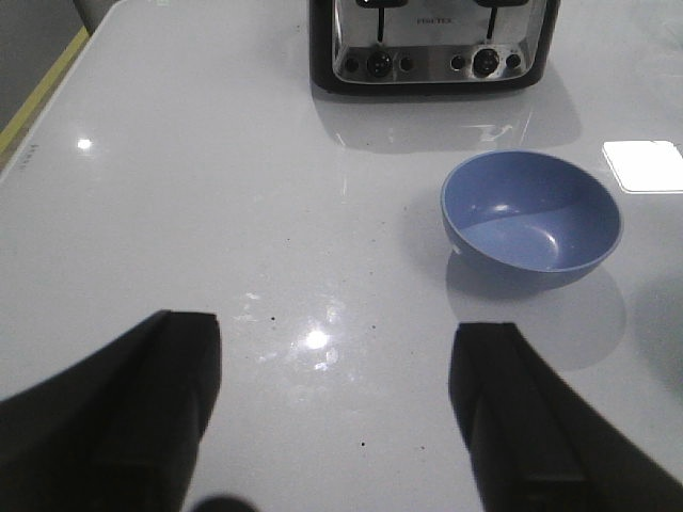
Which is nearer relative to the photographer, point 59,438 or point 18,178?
point 59,438

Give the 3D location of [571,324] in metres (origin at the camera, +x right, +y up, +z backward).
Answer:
(0.173, -0.070, -0.398)

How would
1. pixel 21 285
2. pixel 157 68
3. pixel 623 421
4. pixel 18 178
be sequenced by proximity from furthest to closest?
pixel 157 68
pixel 18 178
pixel 21 285
pixel 623 421

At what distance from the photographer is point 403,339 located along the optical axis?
1.280 feet

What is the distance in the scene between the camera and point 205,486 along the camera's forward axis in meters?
0.32

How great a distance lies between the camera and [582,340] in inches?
15.30

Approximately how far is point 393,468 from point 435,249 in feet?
0.62

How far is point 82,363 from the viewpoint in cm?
8.7

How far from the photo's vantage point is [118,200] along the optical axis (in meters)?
0.50

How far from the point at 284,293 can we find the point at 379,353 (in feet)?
0.30

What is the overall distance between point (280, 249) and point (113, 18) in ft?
1.73

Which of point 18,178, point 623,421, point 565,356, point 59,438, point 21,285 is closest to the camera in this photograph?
point 59,438

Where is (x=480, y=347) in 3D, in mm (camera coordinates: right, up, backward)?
(26, -22, -99)

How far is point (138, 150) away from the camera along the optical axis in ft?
1.81

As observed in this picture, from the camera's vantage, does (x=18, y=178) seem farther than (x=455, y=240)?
Yes

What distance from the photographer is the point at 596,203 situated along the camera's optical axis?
424mm

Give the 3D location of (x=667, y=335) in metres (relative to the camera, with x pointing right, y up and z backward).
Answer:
(0.240, -0.076, -0.390)

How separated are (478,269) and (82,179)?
39.0 cm

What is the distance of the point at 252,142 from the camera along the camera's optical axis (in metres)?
0.56

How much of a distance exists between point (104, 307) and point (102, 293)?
0.047ft

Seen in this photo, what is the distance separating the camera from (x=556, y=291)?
42.0 cm

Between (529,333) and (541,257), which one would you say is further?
(541,257)

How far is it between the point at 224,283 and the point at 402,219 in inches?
6.60
